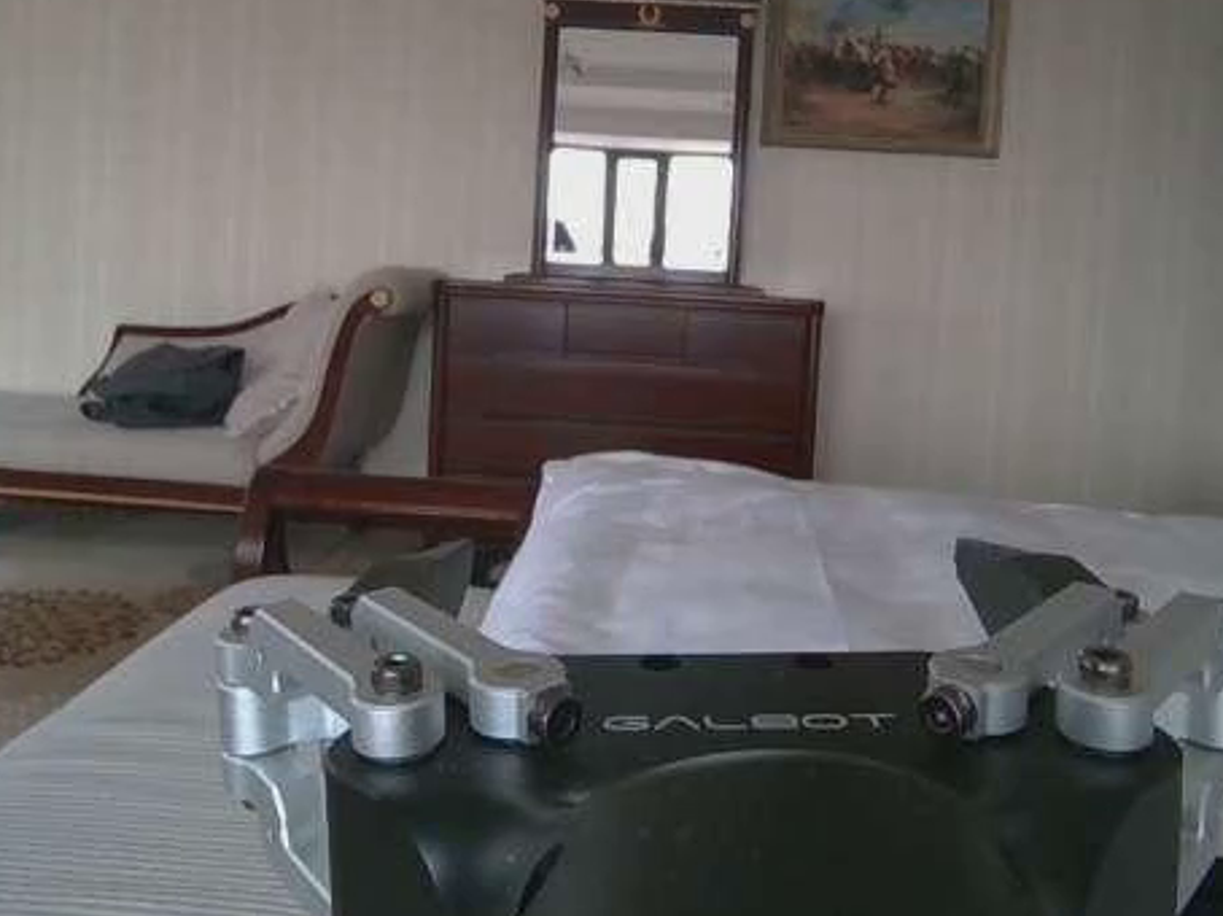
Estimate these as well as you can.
Q1. What size is the black fabric seen at (165,386) along its longest edge?
A1. 0.48 m.

Q2. How far does the camera sit from the black fabric seen at (165,386)?
A2. 3.12 m.

